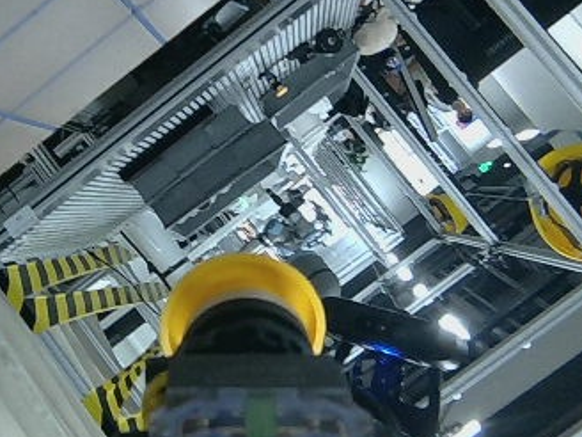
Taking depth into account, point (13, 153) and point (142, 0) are 1.2 feet apart.
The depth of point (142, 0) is 3.7 feet.
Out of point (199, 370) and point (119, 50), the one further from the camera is point (119, 50).
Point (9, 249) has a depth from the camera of 6.8 feet.
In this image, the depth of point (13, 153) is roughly 4.3 feet.
